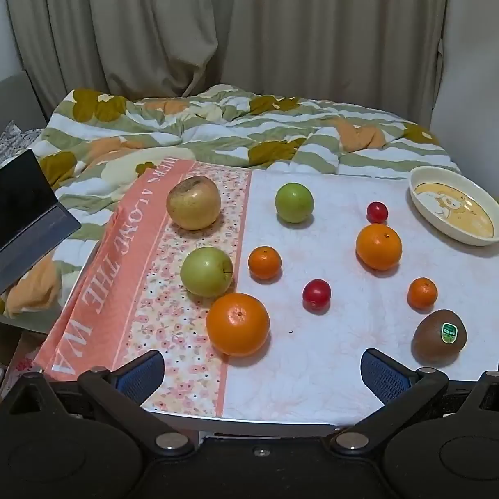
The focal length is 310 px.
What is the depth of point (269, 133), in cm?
97.6
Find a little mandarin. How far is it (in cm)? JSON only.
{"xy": [264, 263], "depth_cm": 33.4}
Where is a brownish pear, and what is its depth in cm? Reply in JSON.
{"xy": [193, 202], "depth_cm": 35.9}
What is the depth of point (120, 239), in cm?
37.7
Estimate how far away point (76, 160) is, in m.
0.843
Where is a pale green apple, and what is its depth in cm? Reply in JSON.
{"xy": [207, 271], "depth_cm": 30.4}
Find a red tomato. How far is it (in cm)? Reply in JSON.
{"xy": [317, 295], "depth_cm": 31.4}
